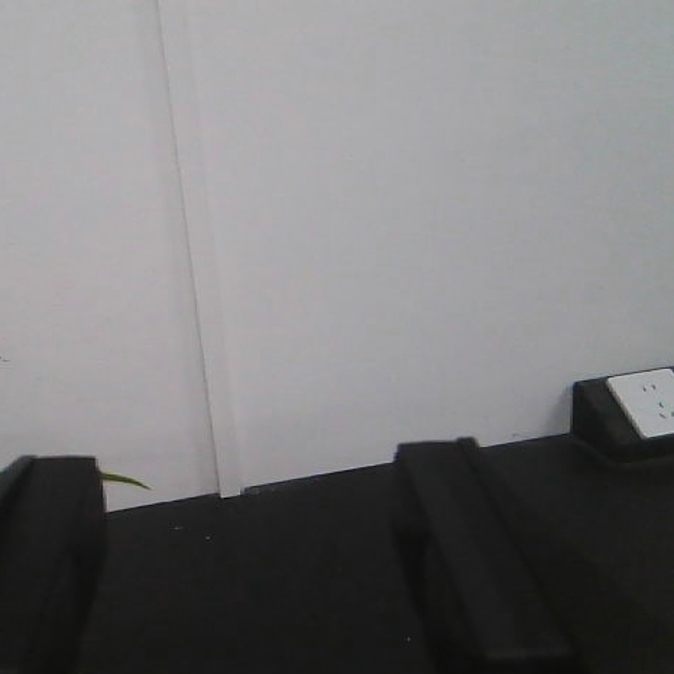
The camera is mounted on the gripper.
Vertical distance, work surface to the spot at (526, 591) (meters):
0.39
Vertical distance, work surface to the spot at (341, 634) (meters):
0.00
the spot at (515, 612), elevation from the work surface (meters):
0.39
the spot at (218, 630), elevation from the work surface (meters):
0.00
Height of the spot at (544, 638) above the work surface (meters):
0.39
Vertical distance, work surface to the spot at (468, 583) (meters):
0.39
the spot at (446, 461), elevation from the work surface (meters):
0.39
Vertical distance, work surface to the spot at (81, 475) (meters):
0.39
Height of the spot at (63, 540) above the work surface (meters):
0.39
